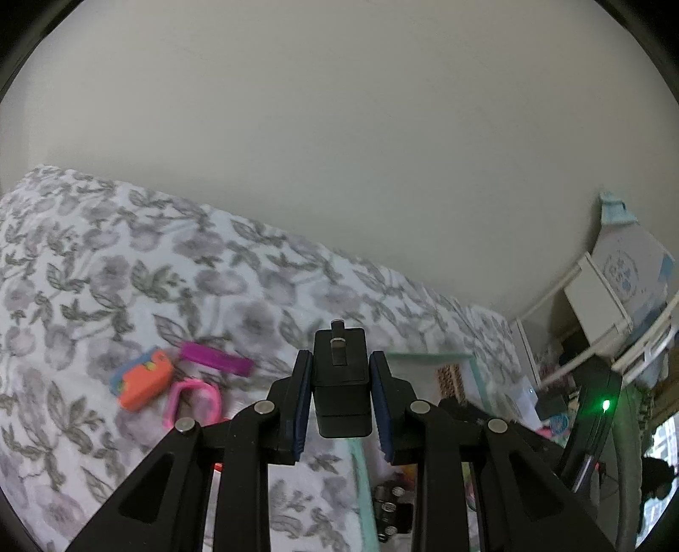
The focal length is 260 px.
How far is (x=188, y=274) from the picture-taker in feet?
0.947

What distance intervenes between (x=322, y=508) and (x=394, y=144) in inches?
18.05

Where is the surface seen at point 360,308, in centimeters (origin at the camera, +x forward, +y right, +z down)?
(37.6, 3.2, 2.3)

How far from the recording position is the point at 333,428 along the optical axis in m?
0.116

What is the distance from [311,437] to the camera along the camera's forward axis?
233 millimetres

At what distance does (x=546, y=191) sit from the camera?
0.349 m

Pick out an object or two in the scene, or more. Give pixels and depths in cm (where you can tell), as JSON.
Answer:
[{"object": "pink watch strap", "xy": [193, 401], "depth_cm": 20.7}, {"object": "orange toy block", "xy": [144, 377], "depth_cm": 17.9}, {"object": "black plug adapter", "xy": [340, 377], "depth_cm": 11.3}, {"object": "box", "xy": [615, 297]}, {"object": "purple bar", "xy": [216, 359], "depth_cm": 23.6}]

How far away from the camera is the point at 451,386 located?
21.3 cm

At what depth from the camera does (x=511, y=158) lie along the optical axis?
321 millimetres

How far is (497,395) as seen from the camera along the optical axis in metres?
0.378

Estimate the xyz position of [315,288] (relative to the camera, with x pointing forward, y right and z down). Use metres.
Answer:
(0.363, -0.032, -0.005)

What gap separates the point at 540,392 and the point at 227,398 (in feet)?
1.935

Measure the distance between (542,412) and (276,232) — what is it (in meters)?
0.586

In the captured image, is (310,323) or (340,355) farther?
(310,323)

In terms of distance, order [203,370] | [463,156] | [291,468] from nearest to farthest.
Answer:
[291,468] < [203,370] < [463,156]

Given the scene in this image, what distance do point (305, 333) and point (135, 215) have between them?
322mm

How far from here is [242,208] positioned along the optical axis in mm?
406
